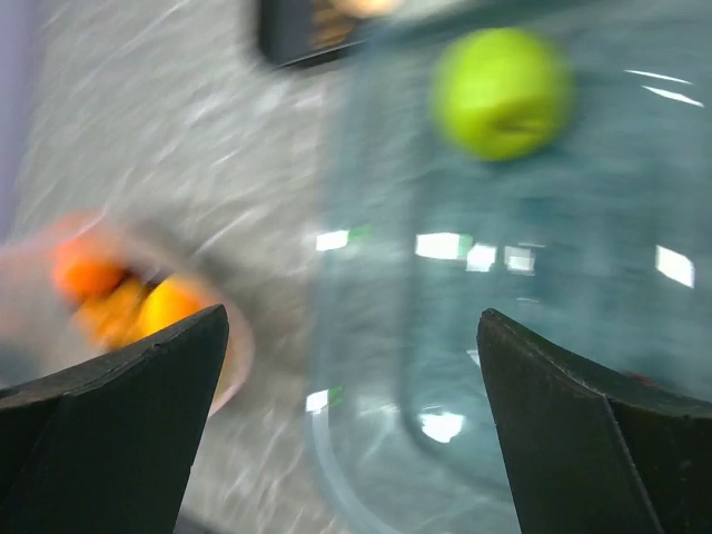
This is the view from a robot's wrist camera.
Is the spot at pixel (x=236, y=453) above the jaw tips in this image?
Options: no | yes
no
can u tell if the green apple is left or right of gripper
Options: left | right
right
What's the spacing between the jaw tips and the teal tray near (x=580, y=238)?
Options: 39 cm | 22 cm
22 cm
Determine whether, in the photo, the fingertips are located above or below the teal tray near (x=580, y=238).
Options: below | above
below
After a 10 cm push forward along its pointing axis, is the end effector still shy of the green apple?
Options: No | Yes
Yes
